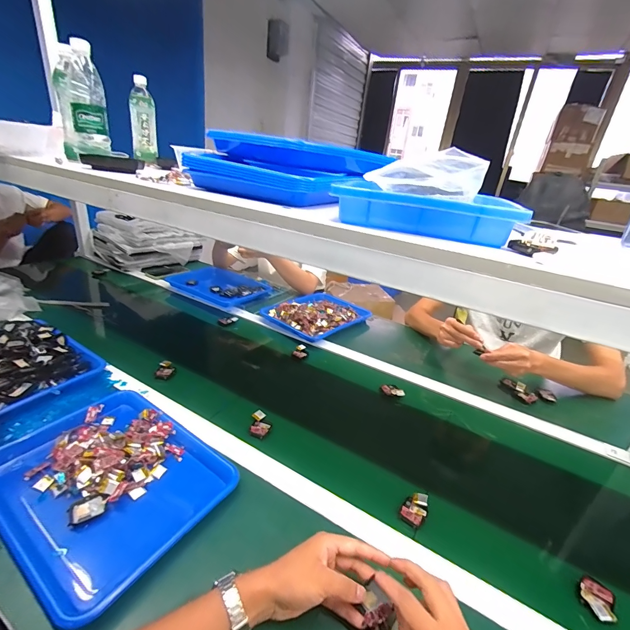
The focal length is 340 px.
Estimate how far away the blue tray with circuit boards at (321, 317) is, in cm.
114.8
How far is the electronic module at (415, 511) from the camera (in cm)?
53.0
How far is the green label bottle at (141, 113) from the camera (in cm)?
94.2
